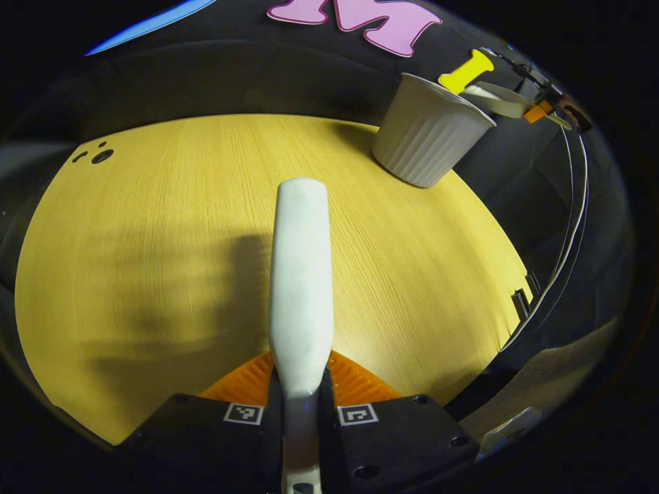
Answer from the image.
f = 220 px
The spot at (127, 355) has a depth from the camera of 12 cm.
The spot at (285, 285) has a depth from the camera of 12 cm.
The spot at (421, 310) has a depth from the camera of 26 cm.
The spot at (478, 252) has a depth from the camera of 38 cm.
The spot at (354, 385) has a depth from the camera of 9 cm.
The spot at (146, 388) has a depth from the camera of 11 cm.
